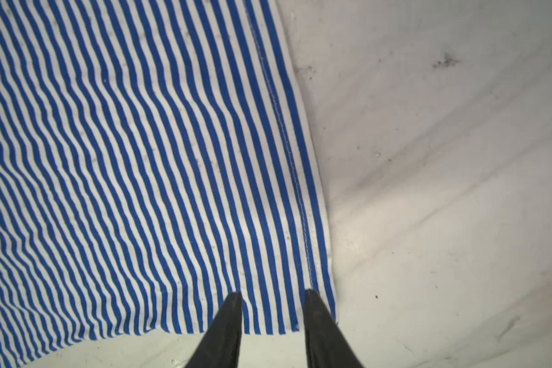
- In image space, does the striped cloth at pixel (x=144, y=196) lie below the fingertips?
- nope
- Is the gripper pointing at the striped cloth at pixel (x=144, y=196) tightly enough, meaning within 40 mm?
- nope
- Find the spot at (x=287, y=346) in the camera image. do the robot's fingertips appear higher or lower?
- higher
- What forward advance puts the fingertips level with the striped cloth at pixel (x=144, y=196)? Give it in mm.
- 73 mm
